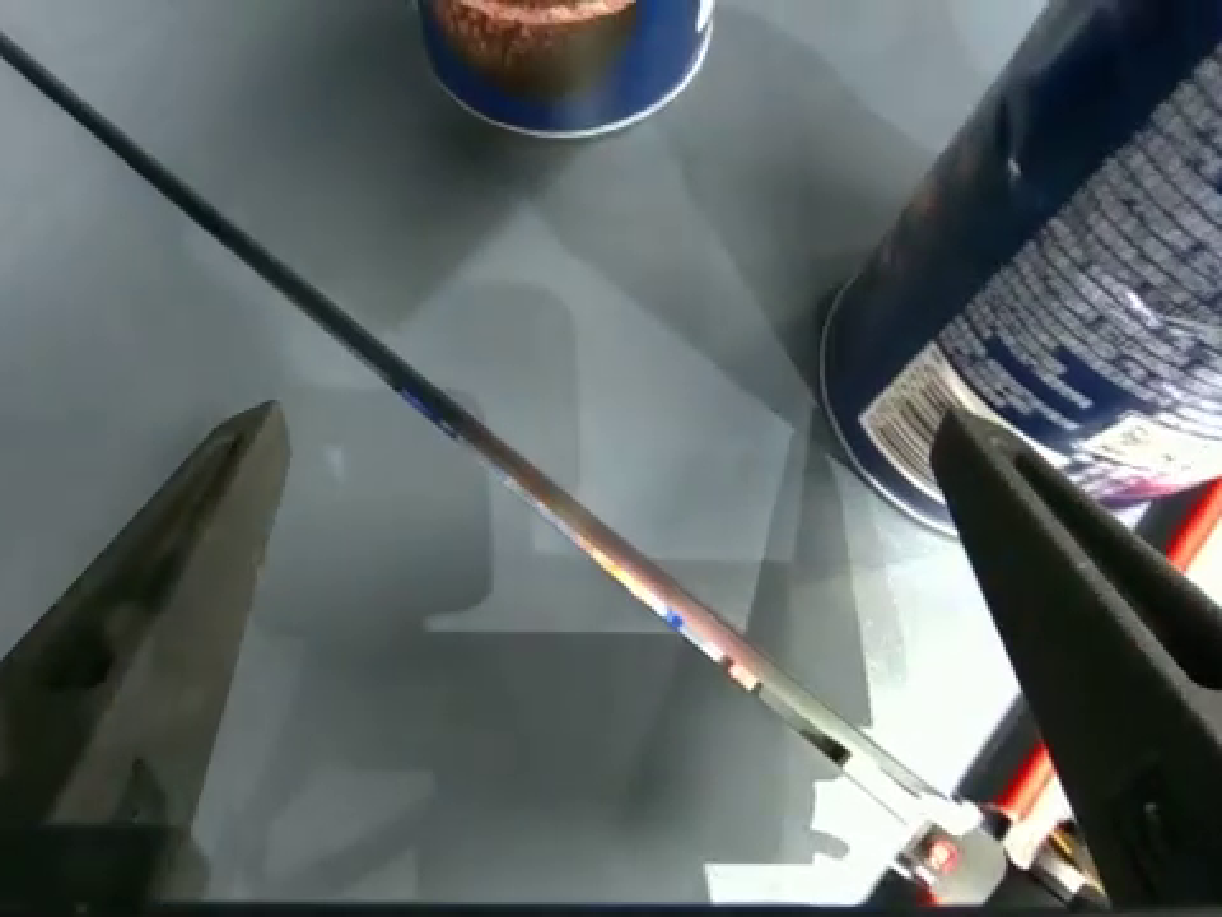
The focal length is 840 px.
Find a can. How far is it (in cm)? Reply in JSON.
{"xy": [558, 67], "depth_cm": 16.6}
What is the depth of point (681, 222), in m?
0.18
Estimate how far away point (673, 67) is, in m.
0.18
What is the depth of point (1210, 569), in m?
0.16
